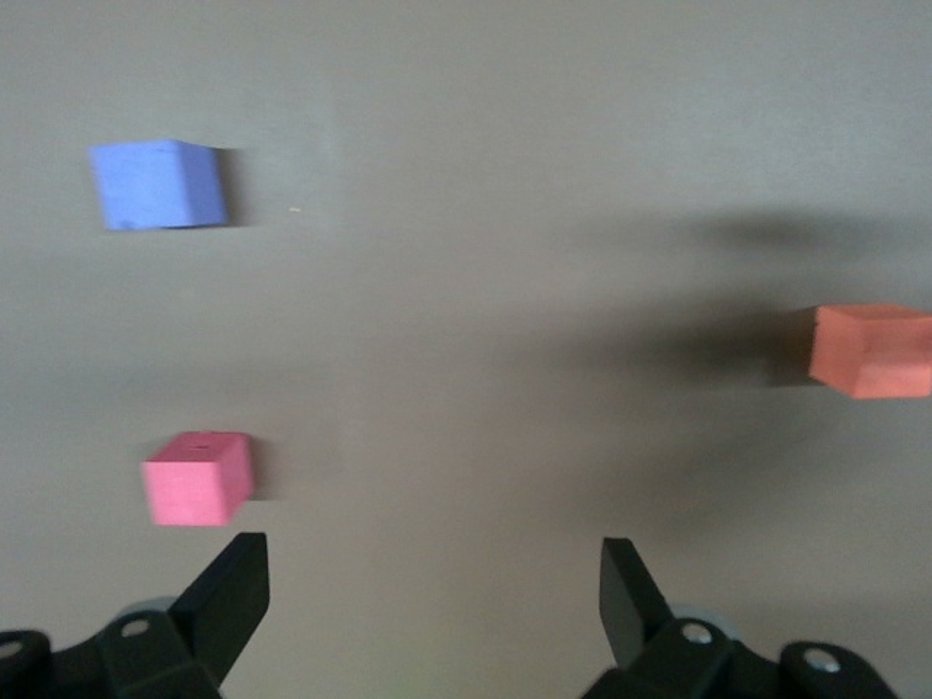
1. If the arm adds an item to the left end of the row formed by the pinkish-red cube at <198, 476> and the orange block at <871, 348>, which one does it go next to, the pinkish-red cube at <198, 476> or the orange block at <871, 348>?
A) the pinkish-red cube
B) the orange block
A
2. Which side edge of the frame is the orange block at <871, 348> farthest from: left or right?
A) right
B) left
B
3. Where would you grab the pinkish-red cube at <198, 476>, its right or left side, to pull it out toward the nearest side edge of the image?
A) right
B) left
B
